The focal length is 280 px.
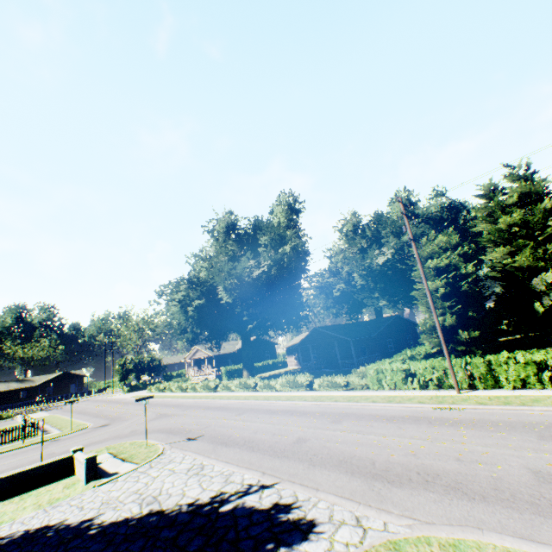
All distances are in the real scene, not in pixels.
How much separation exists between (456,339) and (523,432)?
60.3 feet

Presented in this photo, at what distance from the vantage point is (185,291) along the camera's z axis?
33062mm

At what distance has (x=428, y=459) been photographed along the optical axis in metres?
8.52

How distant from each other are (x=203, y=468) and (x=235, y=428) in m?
5.33

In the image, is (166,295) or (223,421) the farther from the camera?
(166,295)

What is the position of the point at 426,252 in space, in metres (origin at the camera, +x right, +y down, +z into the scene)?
(15.05, -2.37, 27.59)

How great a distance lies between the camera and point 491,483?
6.84 metres

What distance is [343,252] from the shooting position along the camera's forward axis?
52.5 metres

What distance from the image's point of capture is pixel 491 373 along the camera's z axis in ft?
48.2

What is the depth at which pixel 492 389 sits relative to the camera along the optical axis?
48.3 feet

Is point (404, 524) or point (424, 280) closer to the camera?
point (404, 524)

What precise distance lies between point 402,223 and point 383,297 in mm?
12775

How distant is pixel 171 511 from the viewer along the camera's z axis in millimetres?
7922

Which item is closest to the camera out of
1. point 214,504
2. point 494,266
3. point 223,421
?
point 214,504

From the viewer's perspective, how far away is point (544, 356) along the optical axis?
13.3 meters

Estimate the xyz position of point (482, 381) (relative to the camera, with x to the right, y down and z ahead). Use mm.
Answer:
(11028, 5641, 14734)

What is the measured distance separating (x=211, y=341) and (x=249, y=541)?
114 ft

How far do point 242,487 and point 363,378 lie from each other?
46.4 feet

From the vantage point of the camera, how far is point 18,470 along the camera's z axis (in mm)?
11656

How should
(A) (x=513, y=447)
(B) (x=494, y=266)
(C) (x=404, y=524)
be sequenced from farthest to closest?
(B) (x=494, y=266) → (A) (x=513, y=447) → (C) (x=404, y=524)

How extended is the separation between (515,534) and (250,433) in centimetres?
1126

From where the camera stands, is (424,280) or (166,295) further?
(166,295)

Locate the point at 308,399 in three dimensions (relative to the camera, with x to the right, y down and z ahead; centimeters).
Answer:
(232, 886, 1977)
